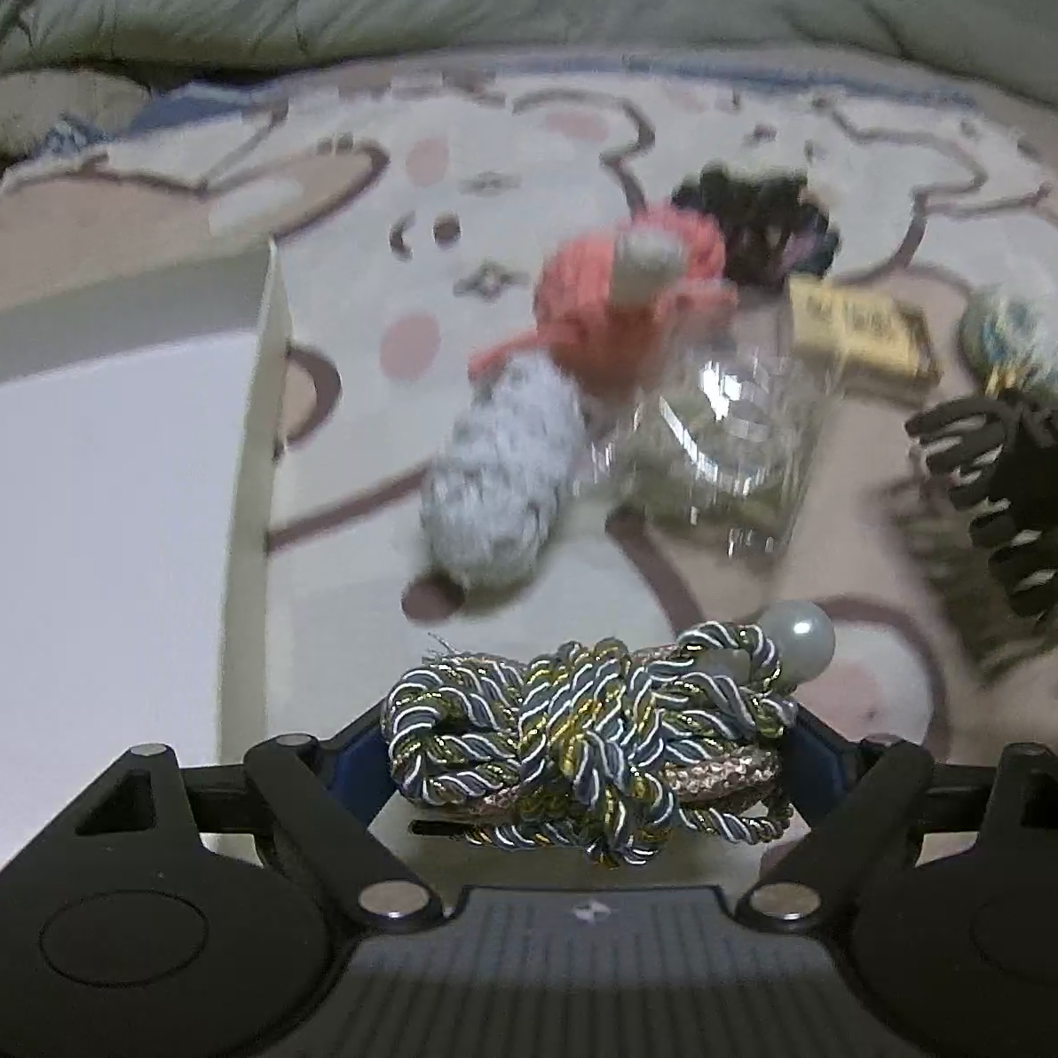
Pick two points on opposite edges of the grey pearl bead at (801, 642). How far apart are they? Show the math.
True size ≈ 1.8 cm
Edges: (788, 601), (812, 678)
Apparent size = √((812 − 788)² + (678 − 601)²) = 81 px
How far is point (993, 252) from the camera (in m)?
0.361
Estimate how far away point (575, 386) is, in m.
0.233
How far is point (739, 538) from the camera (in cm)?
22.3
